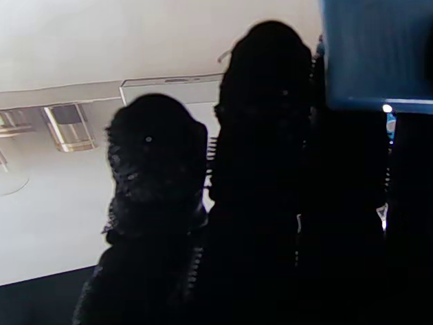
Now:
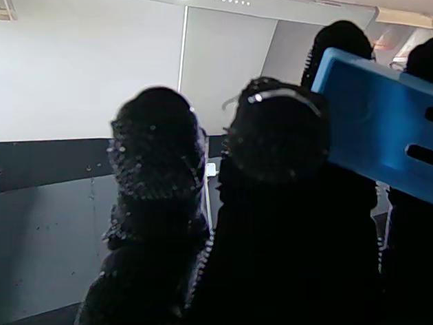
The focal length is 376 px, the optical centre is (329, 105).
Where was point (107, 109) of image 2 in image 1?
hidden
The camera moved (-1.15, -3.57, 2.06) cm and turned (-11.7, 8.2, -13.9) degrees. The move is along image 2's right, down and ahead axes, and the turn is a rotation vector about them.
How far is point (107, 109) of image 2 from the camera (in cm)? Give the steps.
In image 1: hidden, so can't triangulate
Depth ≈ 82.0 cm
